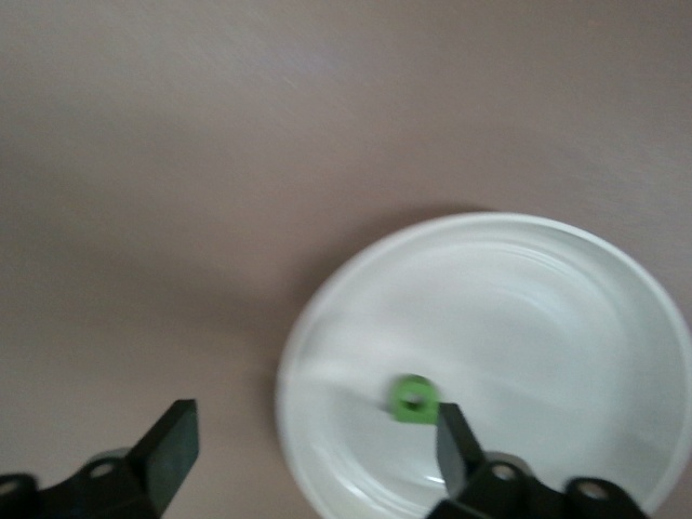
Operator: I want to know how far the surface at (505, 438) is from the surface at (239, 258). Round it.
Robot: 17 cm
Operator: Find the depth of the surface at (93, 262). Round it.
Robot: 22 cm
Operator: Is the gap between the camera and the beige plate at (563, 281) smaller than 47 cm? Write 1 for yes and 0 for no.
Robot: 1
